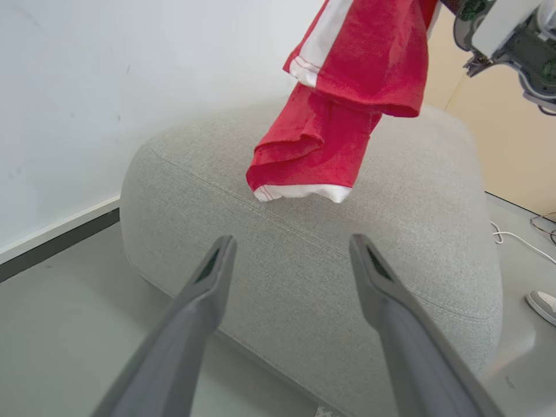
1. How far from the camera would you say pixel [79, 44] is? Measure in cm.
47.5 cm
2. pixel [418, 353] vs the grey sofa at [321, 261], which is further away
the grey sofa at [321, 261]
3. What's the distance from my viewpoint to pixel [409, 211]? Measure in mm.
367 mm
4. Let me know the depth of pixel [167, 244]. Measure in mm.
400 mm
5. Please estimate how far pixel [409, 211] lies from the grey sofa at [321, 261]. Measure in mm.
145 mm
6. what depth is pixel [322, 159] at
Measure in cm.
27.0 cm
